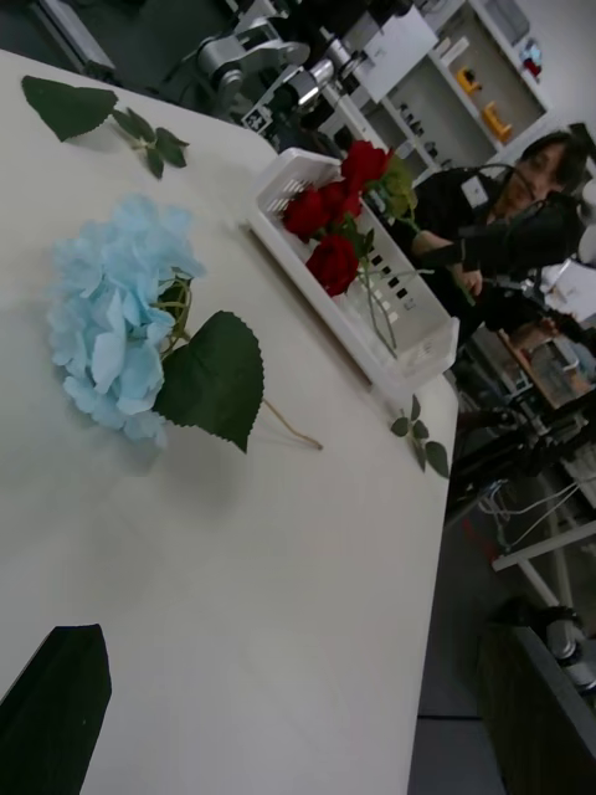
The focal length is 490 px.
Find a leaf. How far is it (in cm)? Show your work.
Pixel: (220, 379)
Edges: (166, 359), (263, 390)
Size in pixels = √((263 − 166)² + (390 − 359)²) = 102 px
Actual size ≈ 6.7 cm
Distance from the camera = focal length × actual size ÷ size in pixels = 490 × 6.7 ÷ 102 = 32.2 cm
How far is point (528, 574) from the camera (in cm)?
271.7
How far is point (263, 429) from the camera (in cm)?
46.7
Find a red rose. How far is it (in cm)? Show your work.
Pixel: (334, 263)
Edges: (317, 246), (351, 280)
Size in pixels = √((351 − 317)² + (280 − 246)²) = 48 px
Actual size ≈ 6.9 cm
Distance from the camera = focal length × actual size ÷ size in pixels = 490 × 6.9 ÷ 48 = 70.4 cm
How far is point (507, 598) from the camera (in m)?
2.69
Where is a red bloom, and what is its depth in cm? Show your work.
Pixel: (307, 214)
Edges: (287, 229), (322, 201)
Size in pixels = √((322 − 287)² + (229 − 201)²) = 45 px
Actual size ≈ 7.2 cm
Distance from the camera = focal length × actual size ÷ size in pixels = 490 × 7.2 ÷ 45 = 78.4 cm
